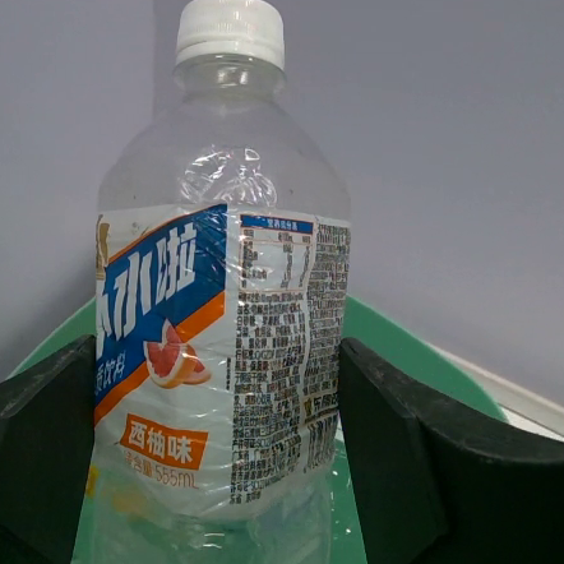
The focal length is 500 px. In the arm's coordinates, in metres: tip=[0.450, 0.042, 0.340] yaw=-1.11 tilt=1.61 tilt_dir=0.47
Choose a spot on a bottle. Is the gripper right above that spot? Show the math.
Bottle: at (212, 300)
Where the gripper would land: (222, 348)
Gap right in the picture ≈ -0.006 m
Gap up in the picture ≈ -0.010 m, after correcting for the viewing angle (in raw pixels, the point is above the landing spot)
Picture right, in the arm's axes = (cos(yaw), sin(yaw)) = (cos(-1.11), sin(-1.11)) = (0.445, -0.896)
Picture up, in the arm's axes = (-sin(yaw), cos(yaw)) = (0.896, 0.445)
Move = gap right × picture right + gap up × picture up = -0.006 × (0.445, -0.896) + (-0.010) × (0.896, 0.445) = (-0.012, 0.001) m
Target = tip + move = (0.450, 0.042) + (-0.012, 0.001) = (0.438, 0.043) m
Distance to move = √((-0.012)² + 0.001²) = 0.012 m
Lined up (within 0.02 m)? 0.012 < 0.02, so yes
